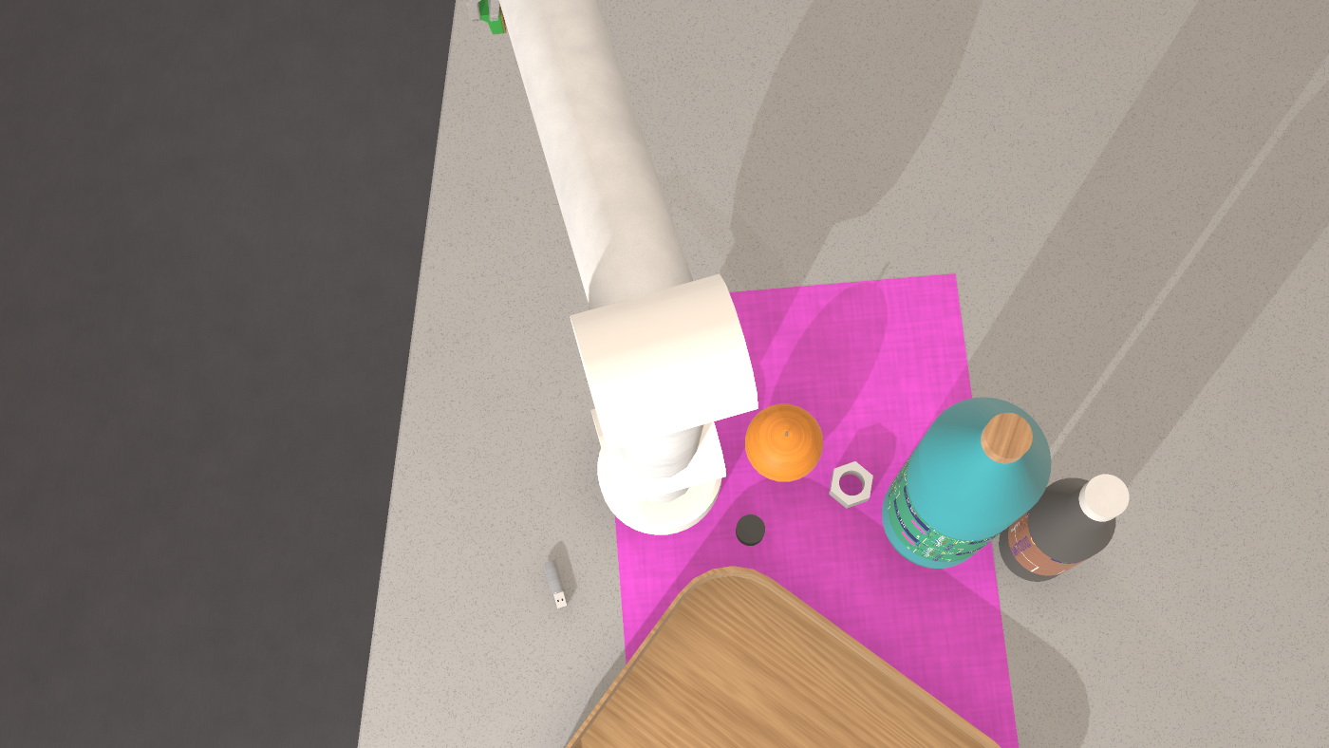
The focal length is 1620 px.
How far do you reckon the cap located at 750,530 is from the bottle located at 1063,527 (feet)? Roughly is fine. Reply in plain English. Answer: Close to 1ft.
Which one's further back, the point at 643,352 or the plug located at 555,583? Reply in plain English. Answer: Farther: the plug located at 555,583
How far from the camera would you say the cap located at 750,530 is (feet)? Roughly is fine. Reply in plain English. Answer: Around 4ft.
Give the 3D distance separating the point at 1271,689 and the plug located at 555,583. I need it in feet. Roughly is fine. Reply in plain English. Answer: Estimated: 2ft.
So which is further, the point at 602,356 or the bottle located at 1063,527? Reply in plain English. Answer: The bottle located at 1063,527 is more distant.
